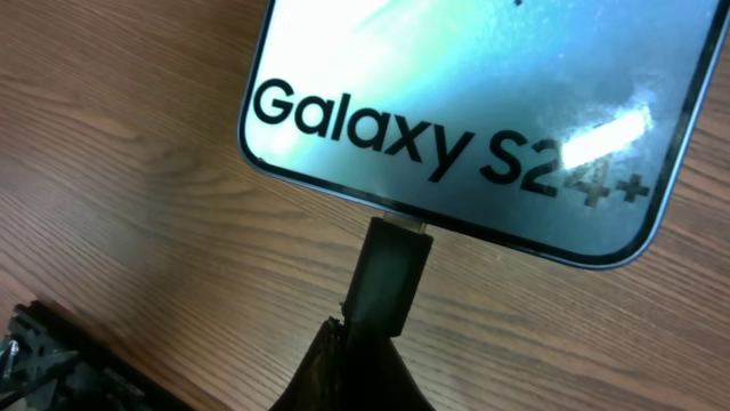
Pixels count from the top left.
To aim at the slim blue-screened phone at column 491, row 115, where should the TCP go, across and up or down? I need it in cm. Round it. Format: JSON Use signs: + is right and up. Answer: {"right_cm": 2, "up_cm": 6}
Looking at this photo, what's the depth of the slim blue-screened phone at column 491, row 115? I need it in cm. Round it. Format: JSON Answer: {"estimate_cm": 6}
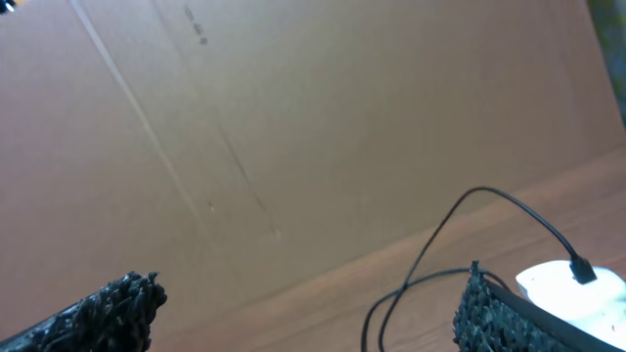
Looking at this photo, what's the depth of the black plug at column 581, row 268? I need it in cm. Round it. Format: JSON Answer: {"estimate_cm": 27}
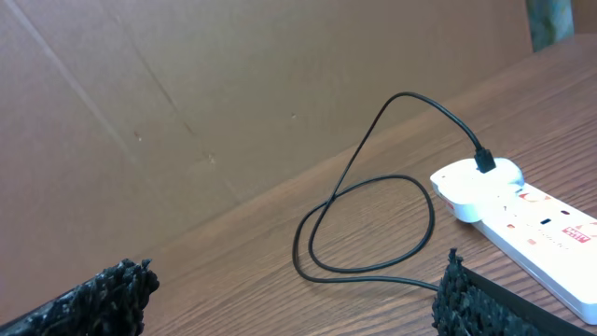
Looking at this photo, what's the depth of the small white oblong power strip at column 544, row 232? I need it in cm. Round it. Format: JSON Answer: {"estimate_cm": 24}
